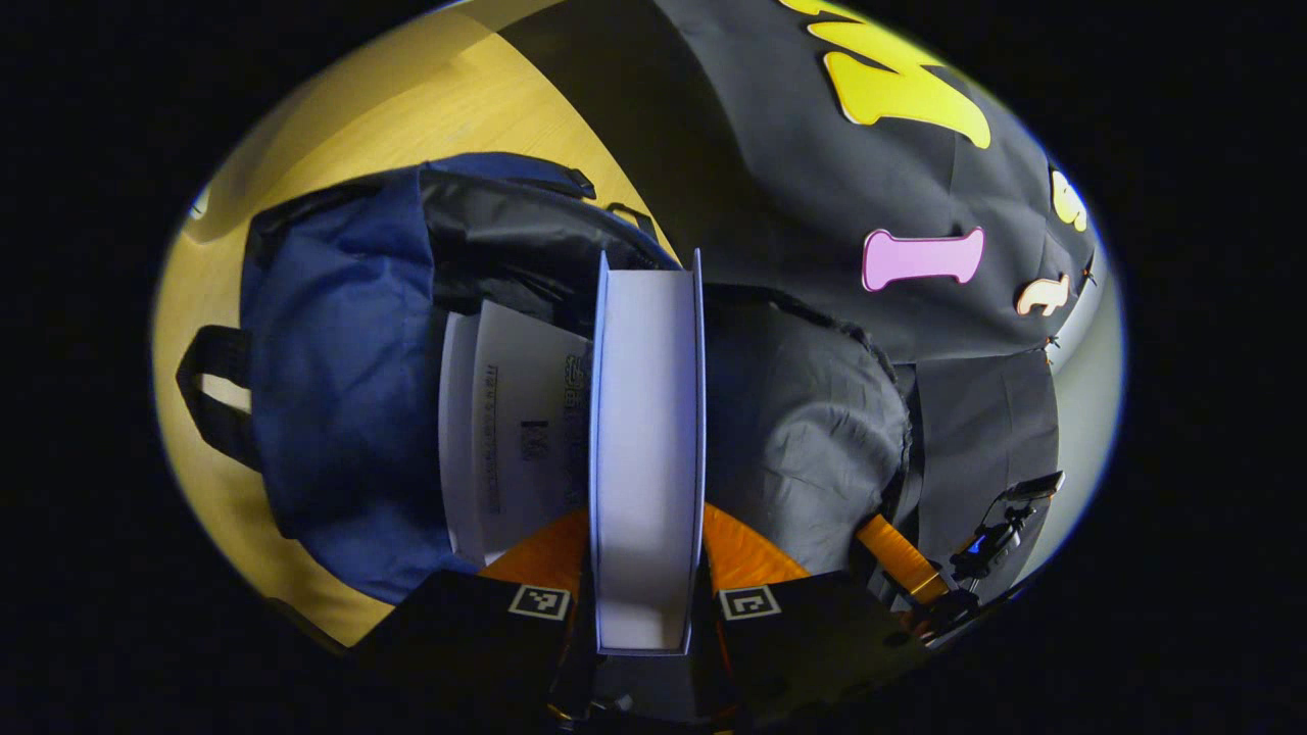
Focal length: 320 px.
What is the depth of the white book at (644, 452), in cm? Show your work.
True span ≈ 3.9 cm
Opposite edges: (590, 452), (703, 454)
Span in the image = √((703 − 590)² + (454 − 452)²) = 113 px
Depth = focal length × true span ÷ span in the image = 320 × 3.9 ÷ 113 = 11.0 cm
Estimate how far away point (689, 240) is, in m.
0.52
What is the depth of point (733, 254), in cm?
52.5
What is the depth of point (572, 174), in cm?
25.7
